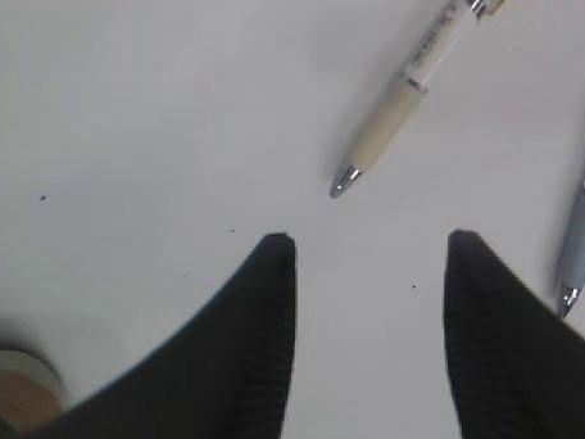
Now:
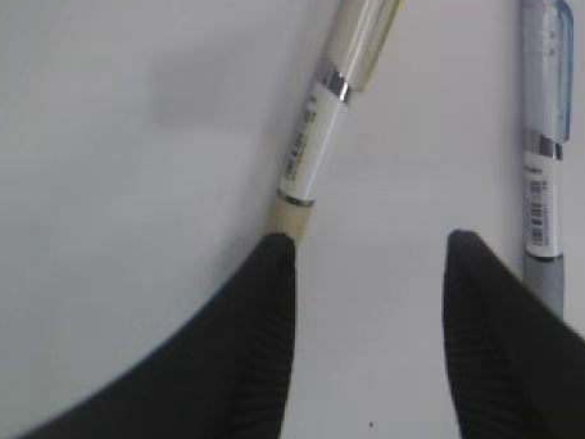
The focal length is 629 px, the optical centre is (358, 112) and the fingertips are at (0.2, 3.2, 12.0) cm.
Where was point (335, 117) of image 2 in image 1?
[466, 27]
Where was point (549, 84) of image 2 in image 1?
out of view
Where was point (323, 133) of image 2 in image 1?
[452, 37]
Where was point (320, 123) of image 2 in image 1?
[452, 29]
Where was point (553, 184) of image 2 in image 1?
out of view
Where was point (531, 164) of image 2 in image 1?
out of view
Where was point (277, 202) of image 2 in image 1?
[400, 81]
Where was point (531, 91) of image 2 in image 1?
out of view
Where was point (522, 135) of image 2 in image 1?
out of view
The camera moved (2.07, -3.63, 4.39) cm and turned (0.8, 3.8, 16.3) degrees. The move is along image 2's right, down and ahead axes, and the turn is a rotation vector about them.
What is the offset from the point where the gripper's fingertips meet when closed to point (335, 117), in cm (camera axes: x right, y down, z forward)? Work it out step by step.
Same point in image 1: (466, 27)
Lens distortion: small
Without the rotation = (466, 27) rotated by (-0.8, -3.8, -16.3) degrees = (397, 16)
Shift in y = 16 − 117 = -101 px
Pixels from centre = 16 − 112 = -96 px
Depth = (focal length × move down − pixels from centre × move ahead) ÷ shift = (629 × (-3.63) − (-96) × 4.39) ÷ (-101) = (-2283.27 − (-421.44)) ÷ (-101) = -1861.83 ÷ (-101) = 18.4 cm
Right of the camera = (x − centre x) × depth ÷ focal length = (335 − 358) × 18.4 ÷ 629 = -0.7 cm
Down from the camera = (y − centre y) × depth ÷ focal length = (117 − 112) × 18.4 ÷ 629 = 0.1 cm
Offset = (right, down, depth) − fingertips = (-0.7, 0.1, 18.4) − (0.2, 3.2, 12.0) = (-0.9, -3.1, 6.4) cm
Would closing now pinch that exact spot? no
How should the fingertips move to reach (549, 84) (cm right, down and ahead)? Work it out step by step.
Same point in image 1: out of view, so can't triangulate
Depth by eye ≈ 18.9 cm
Right of the camera = (x − centre x) × depth ÷ focal length = (549 − 358) × 18.9 ÷ 629 = 5.7 cm
Down from the camera = (y − centre y) × depth ÷ focal length = (84 − 112) × 18.9 ÷ 629 = -0.8 cm
Offset = (right, down, depth) − fingertips = (5.7, -0.8, 18.9) − (0.2, 3.2, 12.0) = (5.5, -4.0, 6.9) cm
Would closing now pinch that exact spot? no
